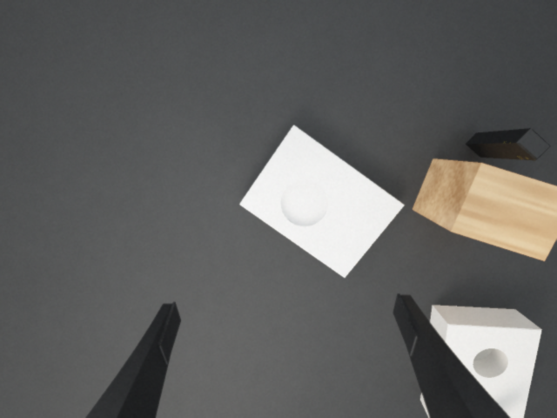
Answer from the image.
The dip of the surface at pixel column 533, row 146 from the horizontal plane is 1°.
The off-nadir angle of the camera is 12°.
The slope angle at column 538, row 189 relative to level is 0°.
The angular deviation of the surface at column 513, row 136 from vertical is 0°.
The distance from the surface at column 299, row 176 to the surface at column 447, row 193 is 90 millimetres.
